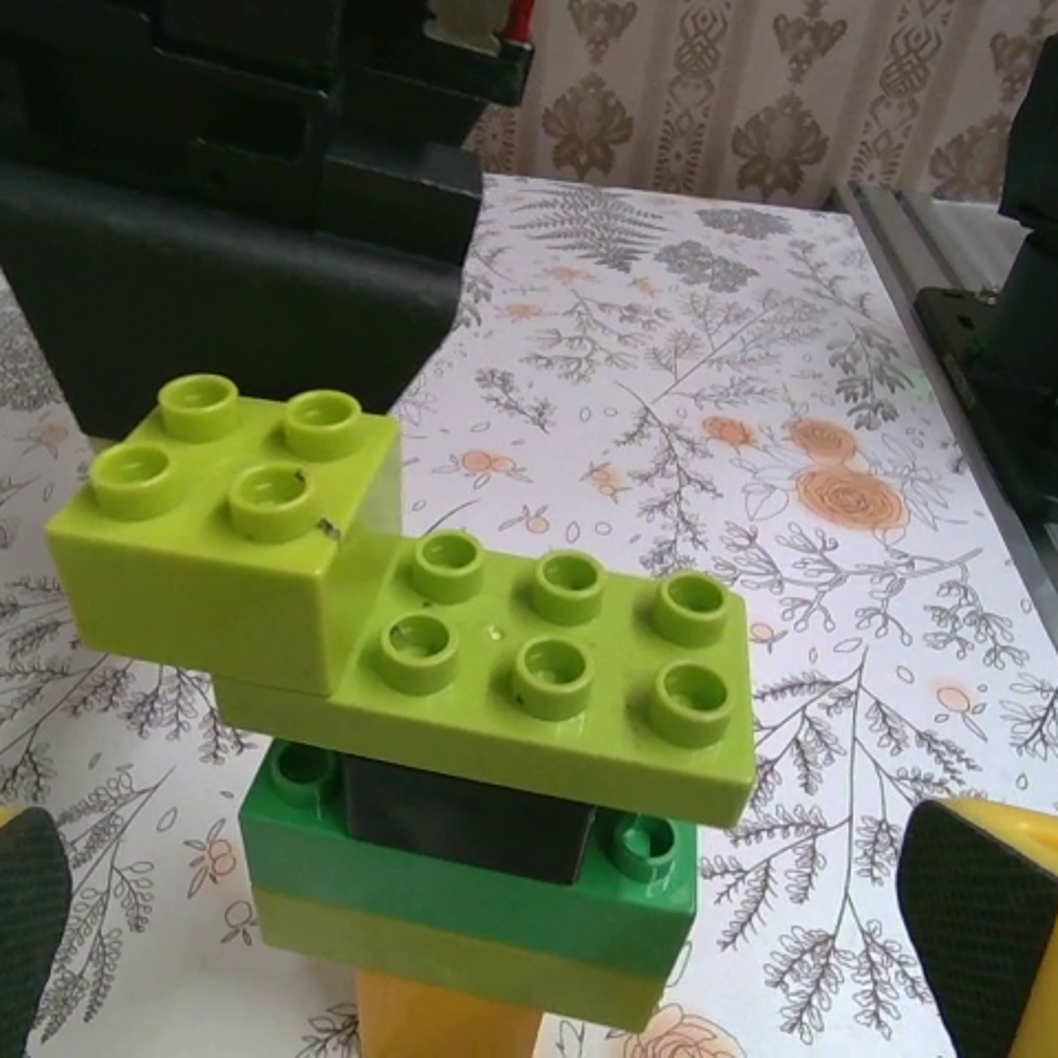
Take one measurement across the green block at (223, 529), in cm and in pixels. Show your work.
Physical size ≈ 3.2 cm
Edges: (195, 665), (250, 400)
Size in pixels = √((250 − 195)² + (665 − 400)²) = 271 px
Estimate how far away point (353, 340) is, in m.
0.11
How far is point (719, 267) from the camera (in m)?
0.49
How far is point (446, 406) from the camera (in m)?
0.35
